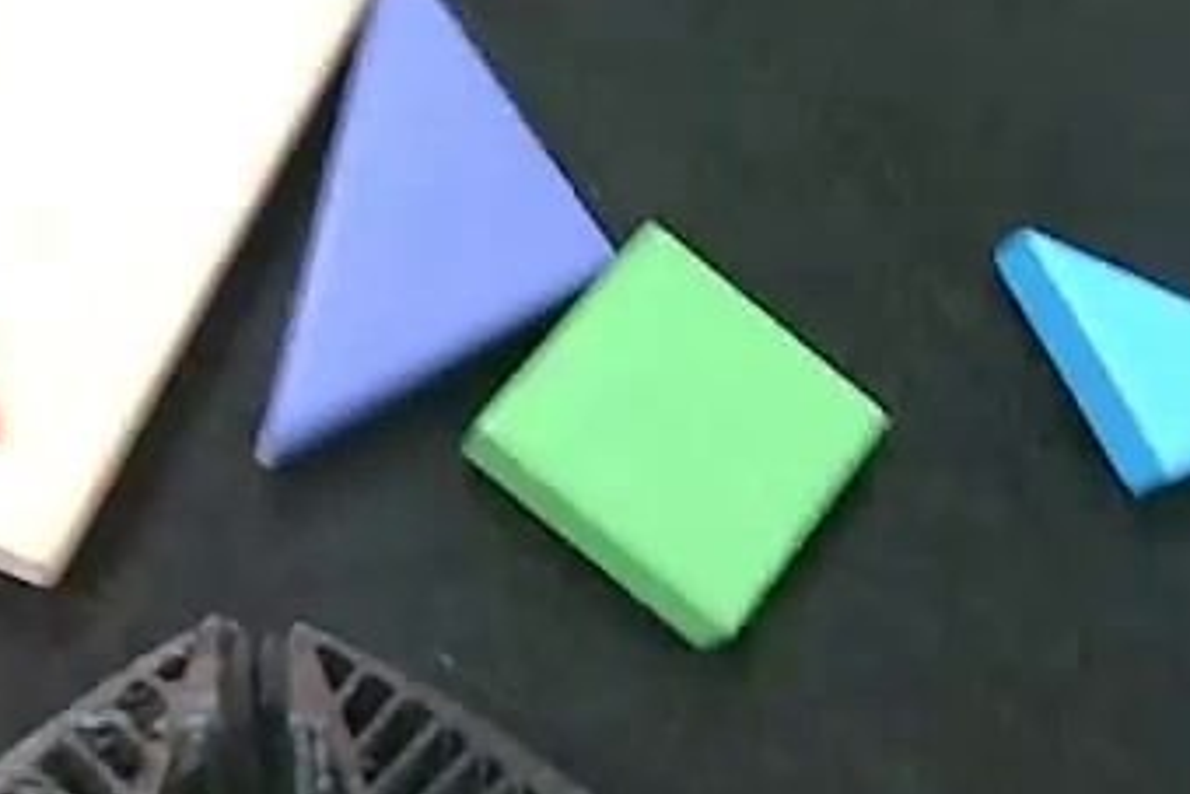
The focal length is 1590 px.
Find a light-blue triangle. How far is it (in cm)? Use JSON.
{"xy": [1174, 369], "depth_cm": 19.4}
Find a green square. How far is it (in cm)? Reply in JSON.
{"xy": [680, 428], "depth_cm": 17.5}
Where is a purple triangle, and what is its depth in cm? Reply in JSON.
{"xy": [418, 208], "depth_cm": 17.8}
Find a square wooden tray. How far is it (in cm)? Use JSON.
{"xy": [232, 68], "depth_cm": 18.4}
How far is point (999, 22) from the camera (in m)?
0.214
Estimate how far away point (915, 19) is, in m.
0.211
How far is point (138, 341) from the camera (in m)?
0.169
